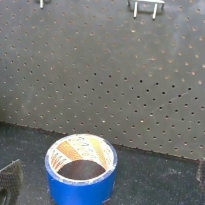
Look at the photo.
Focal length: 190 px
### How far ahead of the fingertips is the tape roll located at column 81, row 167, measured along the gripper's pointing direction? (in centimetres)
The tape roll located at column 81, row 167 is 13.1 cm ahead.

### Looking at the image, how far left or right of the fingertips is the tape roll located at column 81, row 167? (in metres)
Best guess: 0.047 m to the left.

